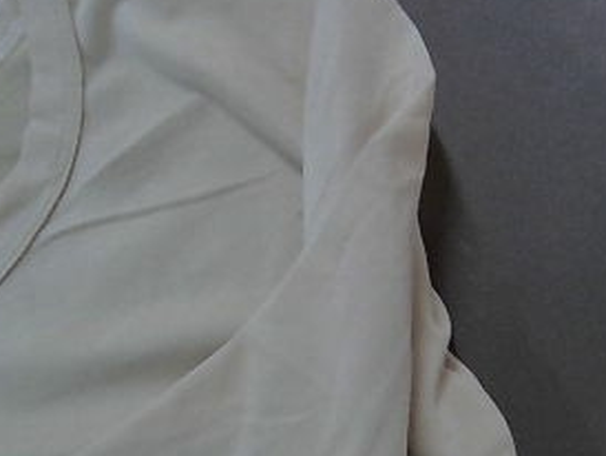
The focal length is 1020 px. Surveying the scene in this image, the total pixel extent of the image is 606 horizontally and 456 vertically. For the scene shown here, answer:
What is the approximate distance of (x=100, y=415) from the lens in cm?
29.7

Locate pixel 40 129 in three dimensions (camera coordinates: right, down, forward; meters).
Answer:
(-0.081, -0.030, 0.326)

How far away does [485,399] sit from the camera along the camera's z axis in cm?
25.6

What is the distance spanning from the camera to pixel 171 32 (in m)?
0.32

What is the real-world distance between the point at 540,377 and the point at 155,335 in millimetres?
111

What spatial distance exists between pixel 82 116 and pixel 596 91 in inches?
6.04

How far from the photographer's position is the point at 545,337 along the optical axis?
0.26 metres

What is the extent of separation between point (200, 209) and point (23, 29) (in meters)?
0.09

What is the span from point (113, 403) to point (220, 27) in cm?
11.5

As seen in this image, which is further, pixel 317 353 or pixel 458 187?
pixel 458 187

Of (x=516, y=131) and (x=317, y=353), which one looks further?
(x=516, y=131)

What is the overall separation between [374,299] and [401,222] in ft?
0.06

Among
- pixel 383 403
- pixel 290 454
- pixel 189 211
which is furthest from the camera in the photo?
pixel 189 211

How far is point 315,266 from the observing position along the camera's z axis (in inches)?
10.20

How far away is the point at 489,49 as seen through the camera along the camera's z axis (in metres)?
0.29

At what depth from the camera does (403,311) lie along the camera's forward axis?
0.24 m

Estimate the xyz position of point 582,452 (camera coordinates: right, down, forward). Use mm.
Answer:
(72, 57, 254)

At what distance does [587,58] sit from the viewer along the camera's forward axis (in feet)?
0.92

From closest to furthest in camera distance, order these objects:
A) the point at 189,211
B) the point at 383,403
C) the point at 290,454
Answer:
the point at 383,403, the point at 290,454, the point at 189,211

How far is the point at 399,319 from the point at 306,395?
3.8 centimetres

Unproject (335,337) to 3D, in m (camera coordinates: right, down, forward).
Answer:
(0.008, 0.027, 0.254)

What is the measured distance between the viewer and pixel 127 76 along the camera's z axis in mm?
321

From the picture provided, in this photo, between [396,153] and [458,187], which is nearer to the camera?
[396,153]
